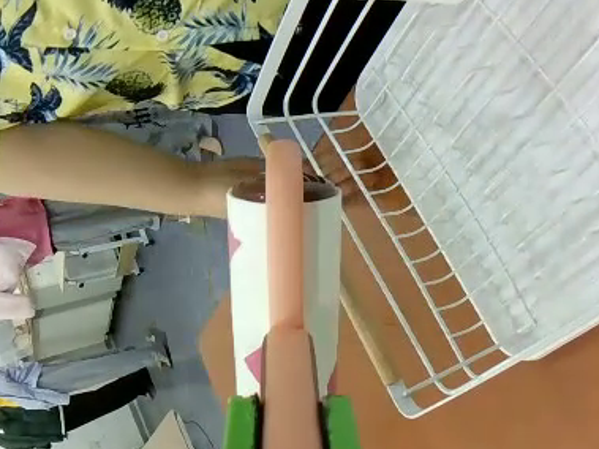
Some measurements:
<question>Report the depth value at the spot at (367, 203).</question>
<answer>About 619mm</answer>
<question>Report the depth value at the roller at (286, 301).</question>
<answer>About 173mm</answer>
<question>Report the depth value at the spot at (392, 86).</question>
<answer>About 555mm</answer>
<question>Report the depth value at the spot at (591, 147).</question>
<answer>About 382mm</answer>
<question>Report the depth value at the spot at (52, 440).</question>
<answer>About 4473mm</answer>
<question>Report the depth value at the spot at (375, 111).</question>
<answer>About 582mm</answer>
